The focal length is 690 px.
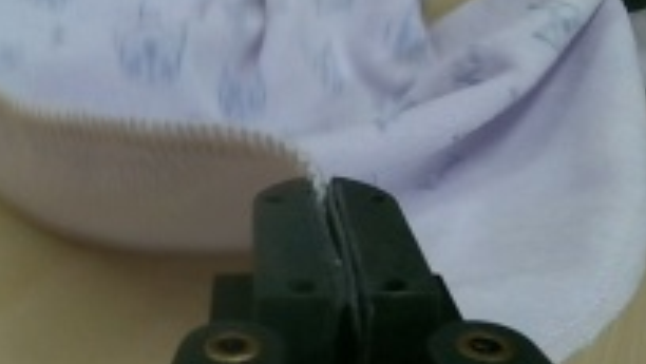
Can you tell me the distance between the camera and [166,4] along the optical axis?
28.0cm

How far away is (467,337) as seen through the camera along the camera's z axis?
0.243 ft

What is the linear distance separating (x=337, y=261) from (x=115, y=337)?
0.381 ft

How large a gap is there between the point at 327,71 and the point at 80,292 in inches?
5.55

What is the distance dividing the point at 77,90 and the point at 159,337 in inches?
3.58

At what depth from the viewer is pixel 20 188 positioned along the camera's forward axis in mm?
185

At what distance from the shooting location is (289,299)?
78 millimetres

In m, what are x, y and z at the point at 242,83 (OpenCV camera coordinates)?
(-0.032, -0.038, 0.267)

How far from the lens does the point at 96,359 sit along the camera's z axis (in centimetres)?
17.8

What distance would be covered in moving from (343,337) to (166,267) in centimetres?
13.6

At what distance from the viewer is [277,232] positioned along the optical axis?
0.094m

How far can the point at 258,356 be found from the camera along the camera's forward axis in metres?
0.069

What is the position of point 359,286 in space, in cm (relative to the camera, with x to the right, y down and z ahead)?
(0.4, 1.2, 8.2)

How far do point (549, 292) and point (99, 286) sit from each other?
120mm

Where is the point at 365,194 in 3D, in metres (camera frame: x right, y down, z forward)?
(0.006, 0.002, 0.105)

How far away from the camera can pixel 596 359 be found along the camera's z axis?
28.6cm

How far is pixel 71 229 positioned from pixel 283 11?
0.471 feet

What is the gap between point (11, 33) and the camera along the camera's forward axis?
0.229 meters
